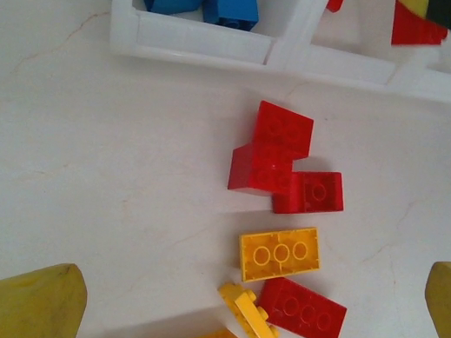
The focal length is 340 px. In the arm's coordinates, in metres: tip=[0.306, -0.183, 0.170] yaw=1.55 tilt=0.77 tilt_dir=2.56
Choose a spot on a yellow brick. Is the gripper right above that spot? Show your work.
Yellow brick: pixel (281, 254)
Where the gripper would land: (149, 245)
Gap right in the image ≈ 0.089 m
Gap up in the image ≈ -0.008 m
Image right, in the arm's axes = (cos(yaw), sin(yaw)) = (cos(1.55), sin(1.55)) = (0.021, 1.000)
Image up, in the arm's axes = (-sin(yaw), cos(yaw)) = (-1.000, 0.021)
Move = gap right × image right + gap up × image up = 0.089 × (0.021, 1.000) + (-0.008) × (-1.000, 0.021) = (0.010, 0.089) m
Target = tip + move = (0.306, -0.183) + (0.010, 0.089) = (0.316, -0.094) m
Length of the move = √(0.010² + 0.089²) = 0.090 m
Lined up (within 0.02 m)? 0.090 ≥ 0.02, so no
